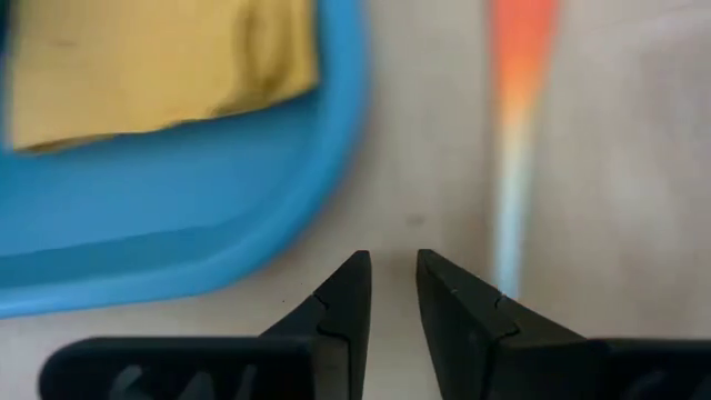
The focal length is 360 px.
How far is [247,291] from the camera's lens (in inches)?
4.98

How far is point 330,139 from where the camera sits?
101 millimetres

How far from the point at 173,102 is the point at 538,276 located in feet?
0.423

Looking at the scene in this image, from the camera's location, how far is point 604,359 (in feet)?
0.111

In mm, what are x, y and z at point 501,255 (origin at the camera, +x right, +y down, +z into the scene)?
(44, 16, 110)

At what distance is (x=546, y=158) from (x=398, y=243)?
2.07 inches

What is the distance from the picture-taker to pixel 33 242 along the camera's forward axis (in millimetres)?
147

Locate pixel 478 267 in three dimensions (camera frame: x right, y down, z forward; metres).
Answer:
(0.038, 0.020, 0.111)

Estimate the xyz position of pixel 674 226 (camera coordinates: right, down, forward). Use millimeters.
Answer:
(91, 7, 101)

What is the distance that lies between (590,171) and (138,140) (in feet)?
0.523

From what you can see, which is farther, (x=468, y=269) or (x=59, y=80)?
(x=59, y=80)

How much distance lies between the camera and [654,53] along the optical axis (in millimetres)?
105

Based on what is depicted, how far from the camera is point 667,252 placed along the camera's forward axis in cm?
10.1

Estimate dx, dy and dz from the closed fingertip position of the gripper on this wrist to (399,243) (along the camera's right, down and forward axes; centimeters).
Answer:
(0.3, -0.5, 0.8)

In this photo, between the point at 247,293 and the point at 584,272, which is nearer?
the point at 584,272

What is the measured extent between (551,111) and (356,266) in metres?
0.077

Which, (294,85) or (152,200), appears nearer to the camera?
(294,85)

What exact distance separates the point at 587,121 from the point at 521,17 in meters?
0.039

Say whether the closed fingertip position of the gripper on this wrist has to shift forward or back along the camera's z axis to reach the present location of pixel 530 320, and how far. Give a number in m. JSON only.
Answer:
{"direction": "back", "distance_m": 0.048}

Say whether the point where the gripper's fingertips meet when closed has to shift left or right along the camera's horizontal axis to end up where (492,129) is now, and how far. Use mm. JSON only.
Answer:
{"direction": "right", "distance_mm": 32}

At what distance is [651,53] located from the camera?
105mm

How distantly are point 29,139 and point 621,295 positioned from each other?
207 mm

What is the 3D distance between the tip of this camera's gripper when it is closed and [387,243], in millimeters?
10

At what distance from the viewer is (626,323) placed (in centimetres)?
10.2

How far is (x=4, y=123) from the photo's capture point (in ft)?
0.488
